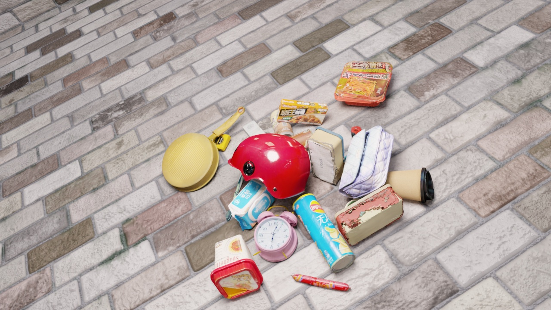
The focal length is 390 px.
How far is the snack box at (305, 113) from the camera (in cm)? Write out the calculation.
Edge pixels: (278, 109), (325, 115)
Physical span across the line of sight ≈ 15.2 cm
Apparent span = √((325 - 278)² + (115 - 109)²) = 47 px
Depth = focal length · physical span / apparent span = 390 · 15.2 / 47 = 126.1 cm
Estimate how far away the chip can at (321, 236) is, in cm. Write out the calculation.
Edge pixels: (300, 196), (346, 268)
Physical span across the line of sight ≈ 22.4 cm
Apparent span = √((346 - 300)² + (268 - 196)²) = 85 px
Depth = focal length · physical span / apparent span = 390 · 22.4 / 85 = 102.8 cm
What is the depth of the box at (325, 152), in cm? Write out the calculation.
Edge pixels: (325, 129), (325, 181)
Physical span across the line of sight ≈ 14.8 cm
Apparent span = 181 - 129 = 52 px
Depth = focal length · physical span / apparent span = 390 · 14.8 / 52 = 111.0 cm
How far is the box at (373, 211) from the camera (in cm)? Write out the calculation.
Edge pixels: (339, 231), (398, 195)
Physical span across the line of sight ≈ 17.4 cm
Apparent span = √((398 - 339)² + (231 - 195)²) = 69 px
Depth = focal length · physical span / apparent span = 390 · 17.4 / 69 = 98.3 cm
